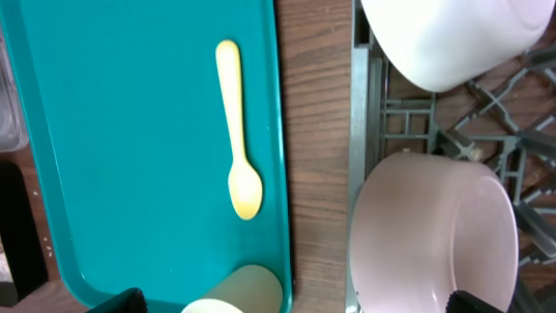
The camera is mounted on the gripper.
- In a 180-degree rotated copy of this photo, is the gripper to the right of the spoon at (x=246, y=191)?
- no
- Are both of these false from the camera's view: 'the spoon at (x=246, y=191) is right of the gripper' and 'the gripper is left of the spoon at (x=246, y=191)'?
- yes
